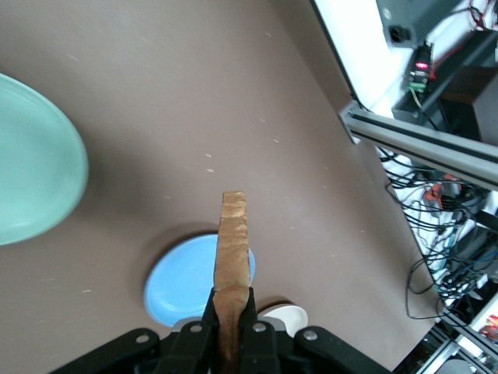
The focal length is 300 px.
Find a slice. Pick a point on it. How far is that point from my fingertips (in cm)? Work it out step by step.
Where the fingertips would meet: pixel (232, 304), depth ≈ 16.4 cm
Slice: pixel (233, 249), depth ≈ 16.1 cm
Ahead = object depth - fingertip depth = 16.1 - 16.4 = -0.3 cm
Right of the fingertips ≈ 0.1 cm
Down from the fingertips ≈ -3.1 cm
Straight-line distance = √(ahead² + right² + down²) = √((-0.3)² + 0.1² + (-3.1)²) = 3.1 cm
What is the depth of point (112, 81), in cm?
36.2
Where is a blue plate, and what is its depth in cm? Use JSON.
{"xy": [181, 282], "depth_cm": 53.4}
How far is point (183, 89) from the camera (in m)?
0.405
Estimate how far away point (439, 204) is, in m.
0.803
